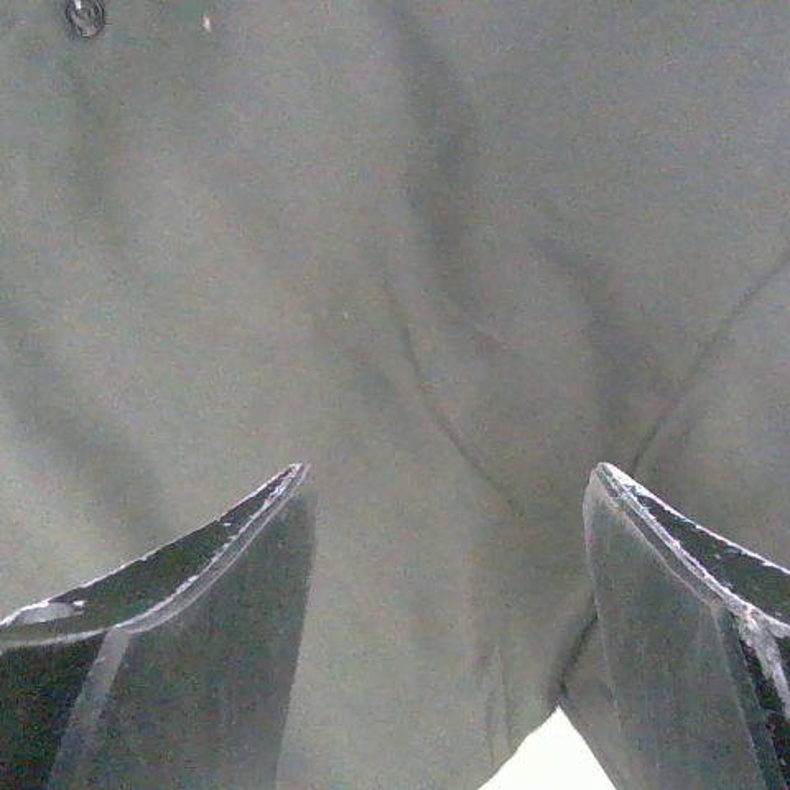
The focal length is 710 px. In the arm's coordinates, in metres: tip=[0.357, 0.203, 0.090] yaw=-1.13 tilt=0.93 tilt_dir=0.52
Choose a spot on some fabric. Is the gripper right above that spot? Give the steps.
Fabric: at (438, 247)
Where the gripper would land: (478, 460)
Error right in the image ≈ -0.012 m
Error up in the image ≈ 0.068 m
Image right, in the arm's axes = (cos(yaw), sin(yaw)) = (cos(-1.13), sin(-1.13)) = (0.427, -0.904)
Image up, in the arm's axes = (-sin(yaw), cos(yaw)) = (0.904, 0.427)
Move = error right × image right + error up × image up = -0.012 × (0.427, -0.904) + 0.068 × (0.904, 0.427) = (0.056, 0.040) m
Goal = tip + move = (0.357, 0.203) + (0.056, 0.040) = (0.413, 0.243) m
Distance to move = √(0.056² + 0.040²) = 0.069 m
Lined up (within 0.02 m)? 0.069 ≥ 0.02, so no
